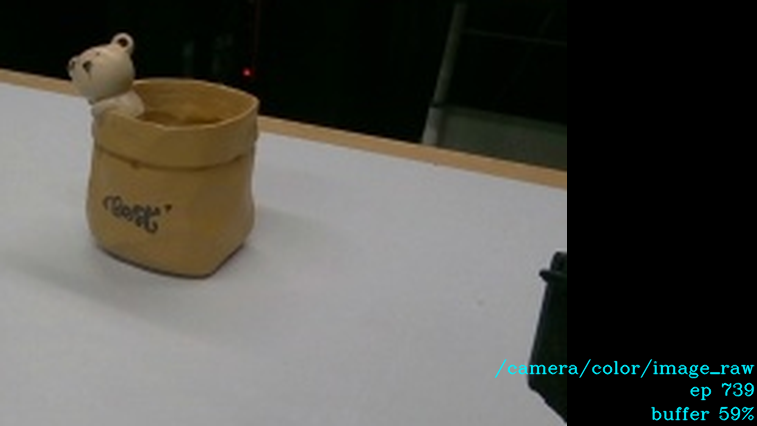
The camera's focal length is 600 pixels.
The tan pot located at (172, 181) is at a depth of 26.4 cm.
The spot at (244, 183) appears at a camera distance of 29.2 cm.
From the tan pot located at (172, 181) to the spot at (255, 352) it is 8.3 cm.
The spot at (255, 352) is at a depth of 24.5 cm.
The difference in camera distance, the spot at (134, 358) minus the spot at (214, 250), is -5.2 cm.
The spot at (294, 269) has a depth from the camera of 30.6 cm.
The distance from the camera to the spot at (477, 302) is 29.3 cm.
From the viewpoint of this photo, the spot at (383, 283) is 30.1 cm away.
